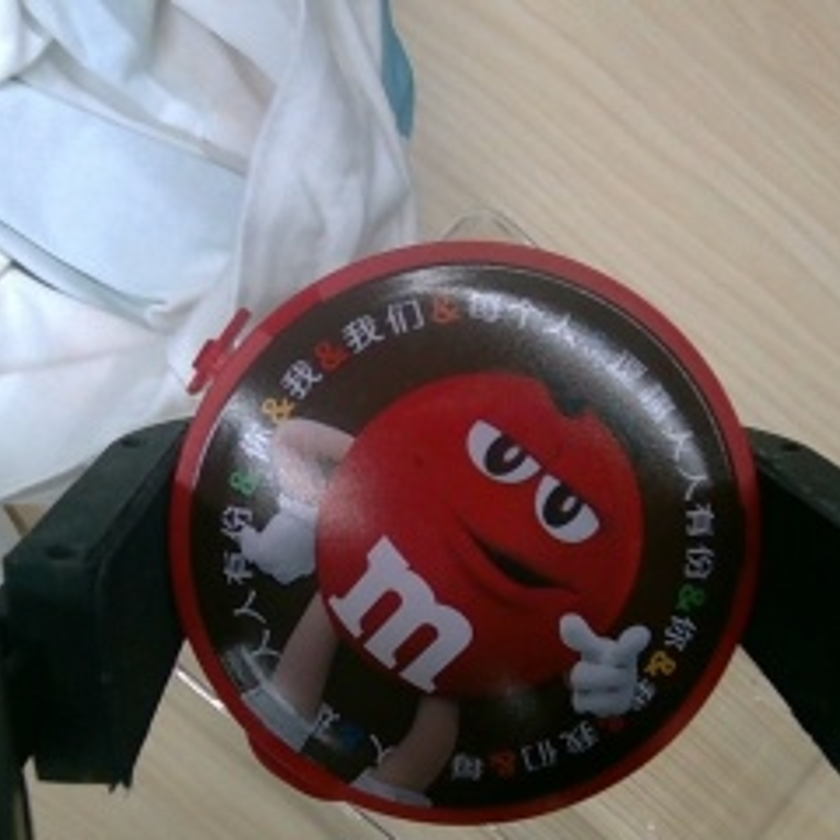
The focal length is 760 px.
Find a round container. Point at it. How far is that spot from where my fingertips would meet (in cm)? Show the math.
Where the fingertips would meet: pixel (440, 463), depth ≈ 11.2 cm
Round container: pixel (463, 526), depth ≈ 7.6 cm
Forward = object depth − fingertip depth = 7.6 − 11.2 = -3.6 cm
Right of the fingertips ≈ -0.1 cm
Down from the fingertips ≈ 0.4 cm
Straight-line distance = √(forward² + right² + down²) = √((-3.6)² + (-0.1)² + 0.4²) = 3.6 cm
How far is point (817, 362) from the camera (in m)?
0.31
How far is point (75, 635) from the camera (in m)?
0.07
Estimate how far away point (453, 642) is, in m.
0.08
